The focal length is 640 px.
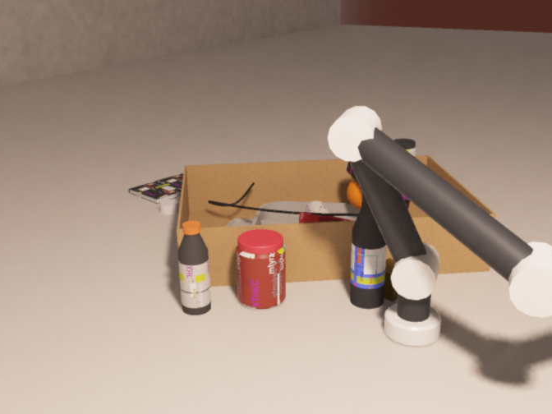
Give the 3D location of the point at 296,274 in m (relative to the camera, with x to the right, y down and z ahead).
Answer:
(0.040, 0.129, 1.222)

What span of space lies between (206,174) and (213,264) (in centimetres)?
39.9

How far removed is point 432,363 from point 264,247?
0.328 meters

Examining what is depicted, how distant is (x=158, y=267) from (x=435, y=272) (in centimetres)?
57.4

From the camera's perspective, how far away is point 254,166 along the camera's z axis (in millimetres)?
1551

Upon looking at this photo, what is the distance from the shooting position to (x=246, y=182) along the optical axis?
1.564 metres

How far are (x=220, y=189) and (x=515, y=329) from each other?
0.770 metres

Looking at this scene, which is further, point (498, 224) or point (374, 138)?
point (374, 138)

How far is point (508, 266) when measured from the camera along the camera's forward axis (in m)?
0.798

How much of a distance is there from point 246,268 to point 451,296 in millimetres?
379

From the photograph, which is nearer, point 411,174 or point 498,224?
point 498,224

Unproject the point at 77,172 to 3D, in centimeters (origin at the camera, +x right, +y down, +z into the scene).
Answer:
(-58.7, -10.1, 189.1)

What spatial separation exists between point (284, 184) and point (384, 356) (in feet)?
2.176

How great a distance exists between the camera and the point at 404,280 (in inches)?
38.92

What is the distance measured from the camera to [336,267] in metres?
1.225

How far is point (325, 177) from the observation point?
1.580m

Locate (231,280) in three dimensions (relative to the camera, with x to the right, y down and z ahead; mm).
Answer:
(-85, 139, 1213)

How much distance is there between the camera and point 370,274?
110.6 cm

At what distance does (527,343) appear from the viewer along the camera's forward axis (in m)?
1.023

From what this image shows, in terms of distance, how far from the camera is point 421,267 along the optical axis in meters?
0.972
